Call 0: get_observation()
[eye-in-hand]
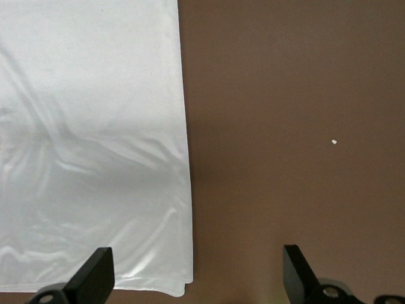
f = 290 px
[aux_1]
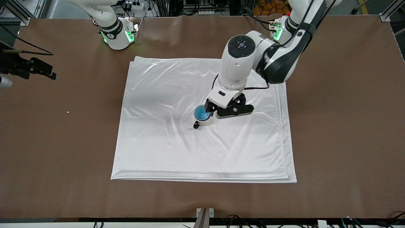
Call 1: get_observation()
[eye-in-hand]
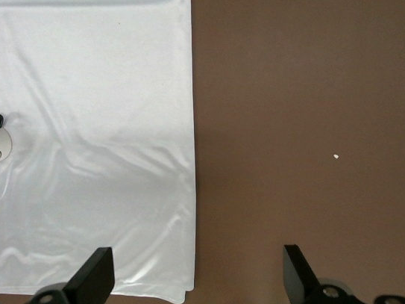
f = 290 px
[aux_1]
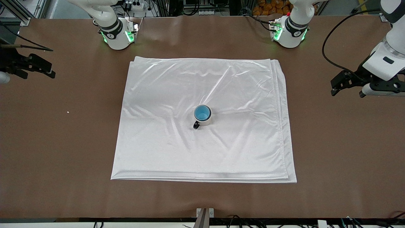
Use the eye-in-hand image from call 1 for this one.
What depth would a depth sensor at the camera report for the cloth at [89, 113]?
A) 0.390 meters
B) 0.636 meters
B
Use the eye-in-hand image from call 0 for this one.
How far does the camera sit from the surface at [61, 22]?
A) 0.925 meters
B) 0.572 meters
B
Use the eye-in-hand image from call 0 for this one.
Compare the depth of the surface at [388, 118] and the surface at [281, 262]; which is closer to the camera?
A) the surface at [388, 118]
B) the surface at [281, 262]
A
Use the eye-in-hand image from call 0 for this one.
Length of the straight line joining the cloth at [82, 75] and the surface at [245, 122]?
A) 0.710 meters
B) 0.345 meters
B
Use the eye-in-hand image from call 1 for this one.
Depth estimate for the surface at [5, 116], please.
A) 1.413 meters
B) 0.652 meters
B
